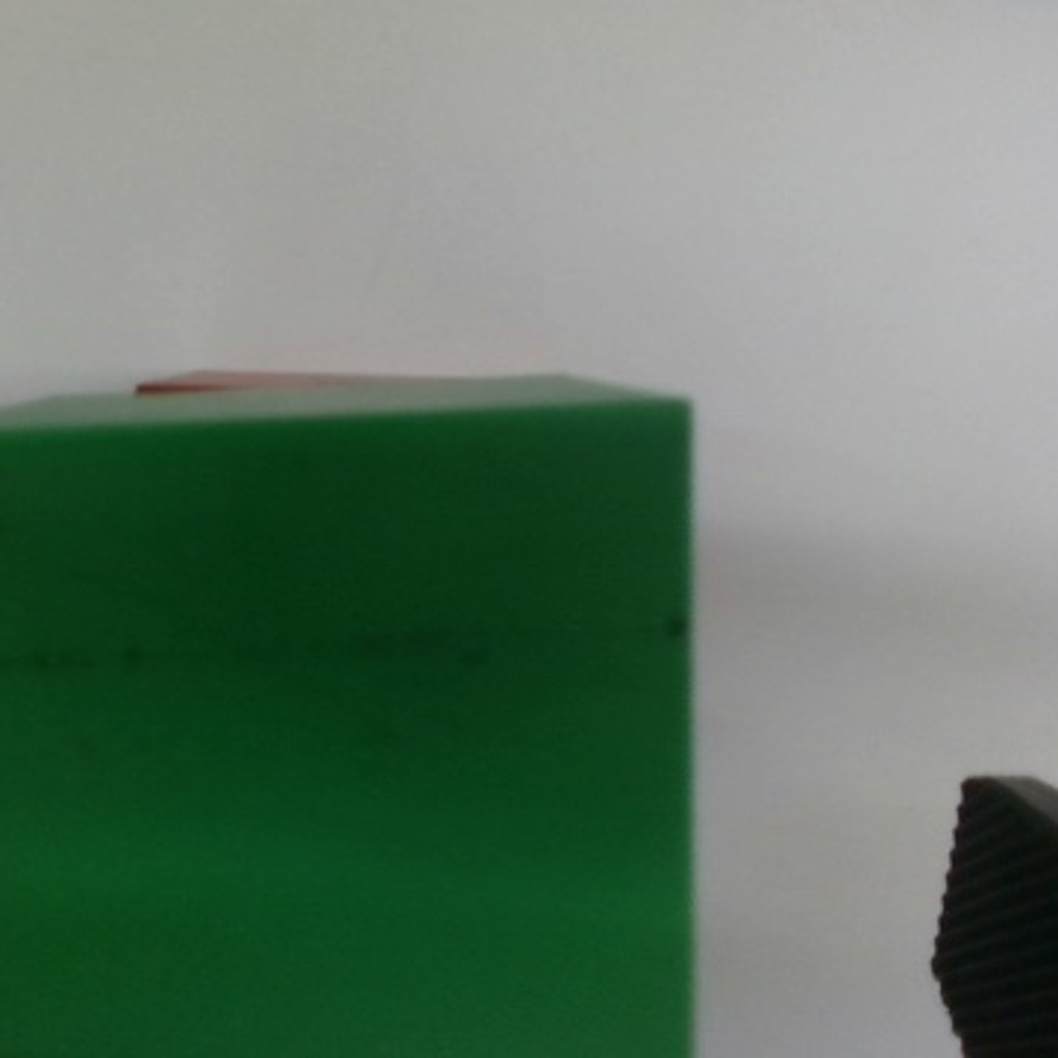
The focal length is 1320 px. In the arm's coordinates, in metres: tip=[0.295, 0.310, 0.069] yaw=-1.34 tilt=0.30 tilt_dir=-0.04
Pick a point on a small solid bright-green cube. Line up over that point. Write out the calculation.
Small solid bright-green cube: at (289, 615)
Going straight down, the gripper lands at: (453, 894)
Gap right in the image ~ -0.015 m
Gap up in the image ~ 0.029 m
Image right, in the arm's axes = (cos(yaw), sin(yaw)) = (cos(-1.34), sin(-1.34)) = (0.229, -0.973)
Image up, in the arm's axes = (-sin(yaw), cos(yaw)) = (0.973, 0.229)
Move = gap right * image right + gap up * image up = -0.015 * (0.229, -0.973) + 0.029 * (0.973, 0.229) = (0.025, 0.021) m
Target = tip + move = (0.295, 0.310) + (0.025, 0.021) = (0.320, 0.331) m
Distance to move = sqrt(0.025**2 + 0.021**2) = 0.033 m
Lined up already (within 0.02 m)? 0.033 >= 0.02, so no
